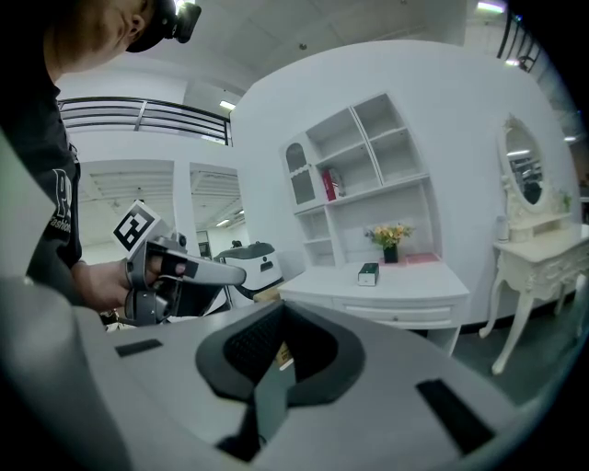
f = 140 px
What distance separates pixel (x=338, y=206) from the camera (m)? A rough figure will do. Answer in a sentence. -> Pixel (x=338, y=206) sits about 1.18m away.
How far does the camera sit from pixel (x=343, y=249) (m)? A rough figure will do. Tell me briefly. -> Depth: 1.13m.
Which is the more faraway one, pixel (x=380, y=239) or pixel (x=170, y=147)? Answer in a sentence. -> That would be pixel (x=170, y=147).
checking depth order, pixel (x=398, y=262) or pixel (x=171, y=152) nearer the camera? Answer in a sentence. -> The closer one is pixel (x=398, y=262).
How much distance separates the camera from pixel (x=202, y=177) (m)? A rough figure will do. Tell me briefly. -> 2.17m or so.
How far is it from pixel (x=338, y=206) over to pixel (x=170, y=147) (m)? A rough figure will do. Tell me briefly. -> Roughly 2.22m in a straight line.
